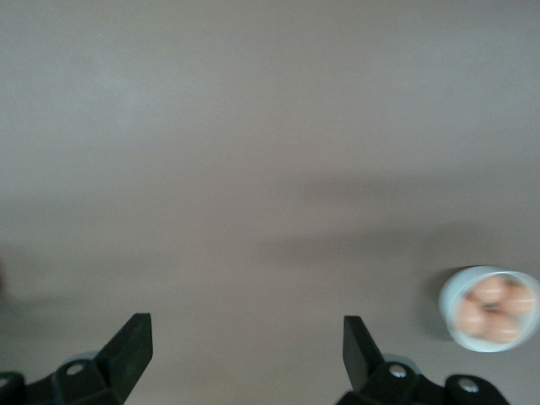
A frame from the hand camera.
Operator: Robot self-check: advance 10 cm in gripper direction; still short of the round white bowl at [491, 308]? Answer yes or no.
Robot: yes
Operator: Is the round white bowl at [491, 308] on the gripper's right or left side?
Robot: Right for the round white bowl at [491, 308].
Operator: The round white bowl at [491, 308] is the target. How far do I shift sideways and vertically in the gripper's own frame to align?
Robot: The gripper should go 30.8 cm right and 11.2 cm down.
